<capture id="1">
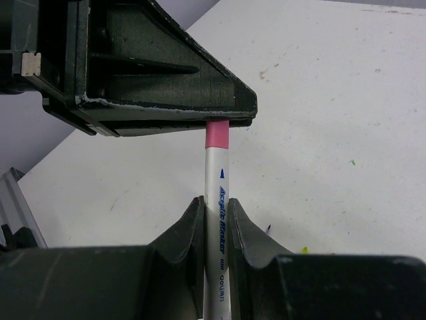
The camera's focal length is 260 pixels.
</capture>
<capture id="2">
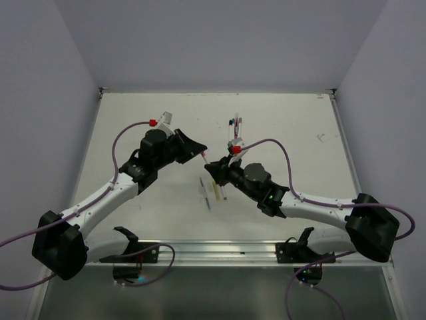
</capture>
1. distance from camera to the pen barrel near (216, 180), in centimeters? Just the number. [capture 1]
13.4
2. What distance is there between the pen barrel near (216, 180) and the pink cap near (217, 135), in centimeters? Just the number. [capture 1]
2.4
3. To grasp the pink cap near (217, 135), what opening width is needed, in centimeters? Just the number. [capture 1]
1.2
